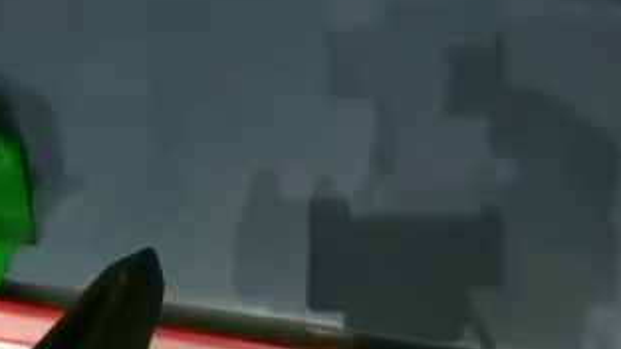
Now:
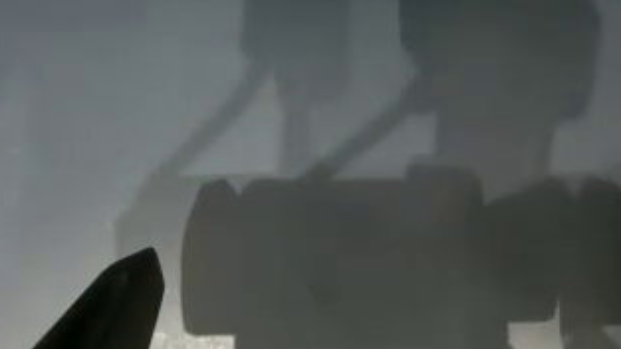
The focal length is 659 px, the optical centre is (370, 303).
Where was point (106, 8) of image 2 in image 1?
out of view
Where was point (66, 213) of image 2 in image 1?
[310, 124]
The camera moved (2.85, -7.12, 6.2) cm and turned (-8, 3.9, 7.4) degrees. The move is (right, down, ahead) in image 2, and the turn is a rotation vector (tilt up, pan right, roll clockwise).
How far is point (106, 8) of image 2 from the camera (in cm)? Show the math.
Same point in image 1: out of view, so can't triangulate
Depth by eye ≈ 16.1 cm
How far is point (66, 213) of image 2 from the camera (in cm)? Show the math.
Same point in image 1: (310, 124)
Lens distortion: small
With the camera's turn undone = (310, 124) rotated by (8, -3.9, -7.4) degrees = (230, 31)
Disparity in y = 31 − 213 = -182 px
Pixels from centre = 31 − 303 = -272 px
Depth = (focal length × move down − pixels from centre × move ahead) / disparity = (659 × (-7.12) − (-272) × 6.2) / (-182) = (-4692.08 − (-1686.4)) / (-182) = -3005.68 / (-182) = 16.5 cm
